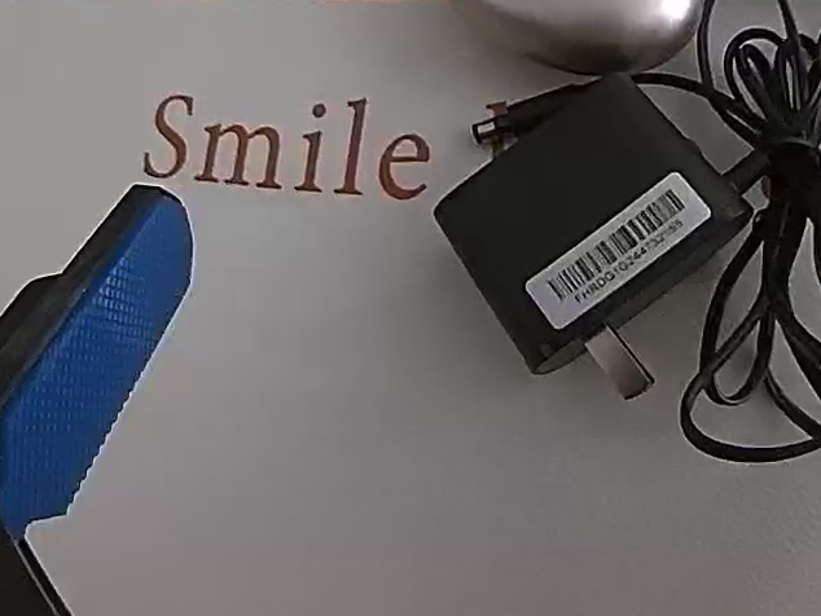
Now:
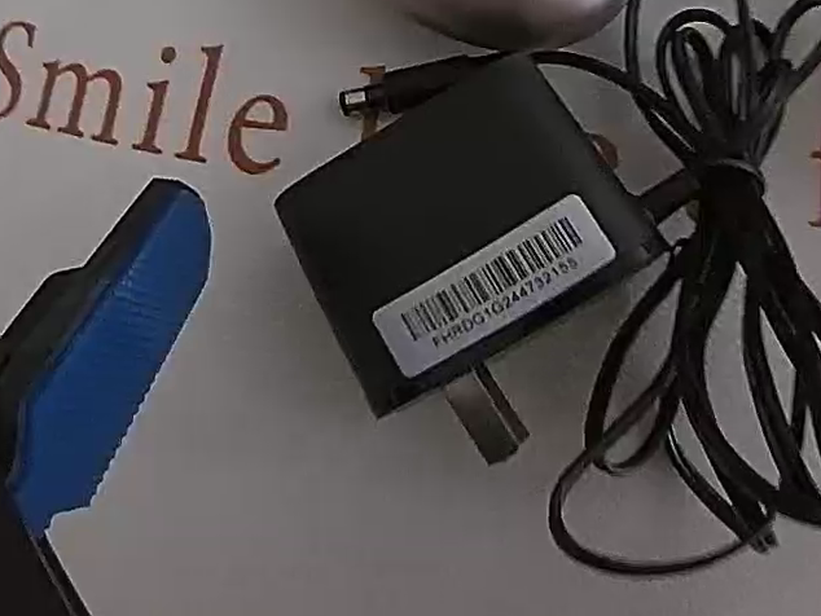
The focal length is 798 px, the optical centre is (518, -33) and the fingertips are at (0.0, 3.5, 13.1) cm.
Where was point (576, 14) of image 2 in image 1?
[659, 41]
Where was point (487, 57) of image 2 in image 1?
[591, 82]
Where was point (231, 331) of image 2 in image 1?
[400, 320]
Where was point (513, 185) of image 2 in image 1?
[624, 172]
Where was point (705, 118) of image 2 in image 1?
[768, 111]
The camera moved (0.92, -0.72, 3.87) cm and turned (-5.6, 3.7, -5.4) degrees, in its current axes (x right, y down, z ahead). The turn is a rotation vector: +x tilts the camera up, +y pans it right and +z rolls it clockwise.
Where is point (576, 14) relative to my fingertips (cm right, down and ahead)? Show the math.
Match in image 1: (659, 41)
Lens distortion: small
Without the rotation = (659, 41) rotated by (5.6, -3.7, 5.4) degrees = (602, -27)
Parallax in y = -27 - 14 = -41 px
Pixels from centre = -27 - (-33) = 6 px
Depth = (focal length × move down - pixels from centre × move ahead) / parallax = (798 × (-0.72) - 6 × 3.87) / (-41) = (-574.56 - 23.22) / (-41) = -597.78 / (-41) = 14.6 cm
Right of the camera = (x - centre x) × depth / focal length = (576 - 518) × 14.6 / 798 = 1.1 cm
Down from the camera = (y - centre y) × depth / focal length = (14 - (-33)) × 14.6 / 798 = 0.9 cm
Offset = (right, down, depth) - fingertips = (1.1, 0.9, 14.6) - (0.0, 3.5, 13.1) = (1.1, -2.6, 1.5) cm
Between the fingers? no
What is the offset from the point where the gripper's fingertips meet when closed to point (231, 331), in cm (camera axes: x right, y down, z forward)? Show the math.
Match in image 1: (400, 320)
Lens distortion: too large to triangulate
Depth ≈ 13.8 cm
Right of the camera ≈ -5.7 cm
Down from the camera ≈ 7.2 cm
Offset = (right, down, depth) - fingertips = (-5.7, 7.2, 13.8) - (0.0, 3.5, 13.1) = (-5.7, 3.7, 0.7) cm
Between the fingers? no
